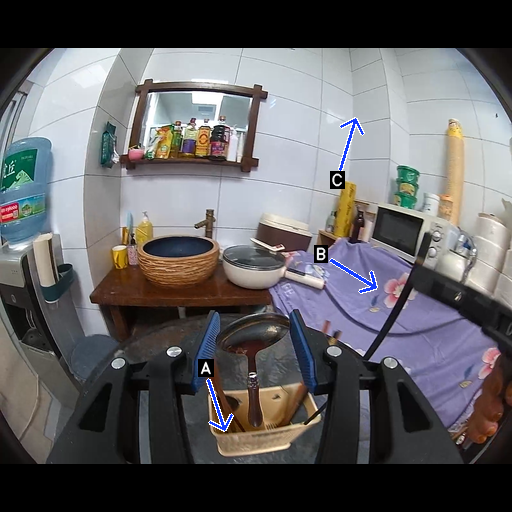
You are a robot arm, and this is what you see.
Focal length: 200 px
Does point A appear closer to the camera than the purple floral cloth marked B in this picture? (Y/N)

Y

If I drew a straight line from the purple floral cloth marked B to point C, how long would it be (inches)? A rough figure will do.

49 inches

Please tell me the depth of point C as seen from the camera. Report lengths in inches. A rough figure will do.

41 inches

